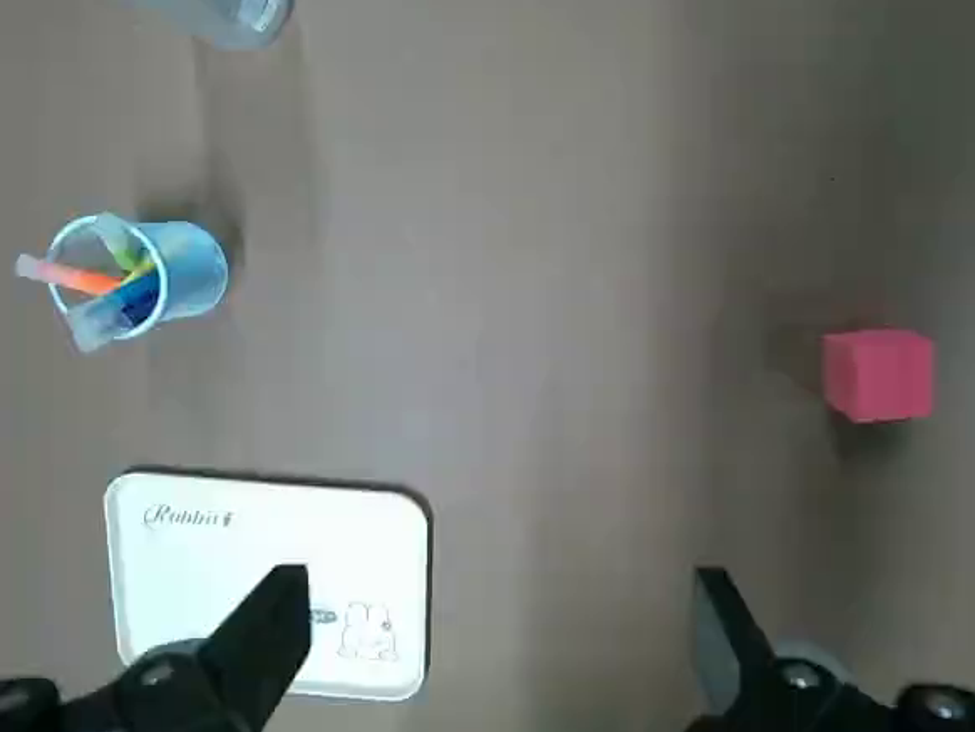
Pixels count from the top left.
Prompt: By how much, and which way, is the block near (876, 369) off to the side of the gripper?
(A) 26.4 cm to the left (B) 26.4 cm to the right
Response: (B) 26.4 cm to the right

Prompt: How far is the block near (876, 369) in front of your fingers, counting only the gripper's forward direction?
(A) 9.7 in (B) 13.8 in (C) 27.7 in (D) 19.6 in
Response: (B) 13.8 in

